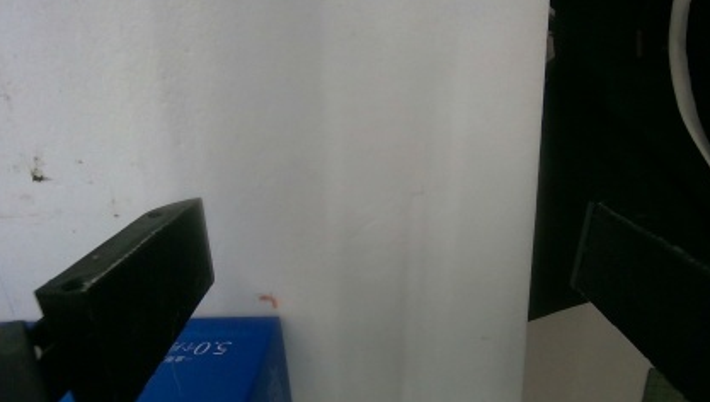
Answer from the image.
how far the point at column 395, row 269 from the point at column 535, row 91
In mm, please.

114mm

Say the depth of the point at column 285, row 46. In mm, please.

172mm

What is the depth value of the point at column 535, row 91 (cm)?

17.5cm

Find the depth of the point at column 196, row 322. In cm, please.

20.6cm

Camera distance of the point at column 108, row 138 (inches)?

7.3in

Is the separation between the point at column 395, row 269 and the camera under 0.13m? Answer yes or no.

no

